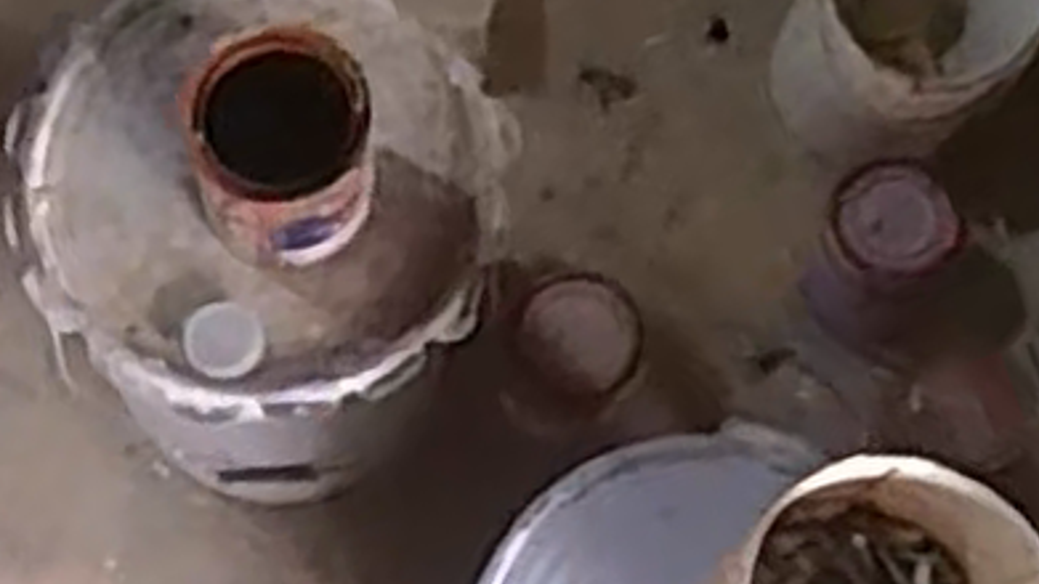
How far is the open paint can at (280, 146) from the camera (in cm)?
109.3
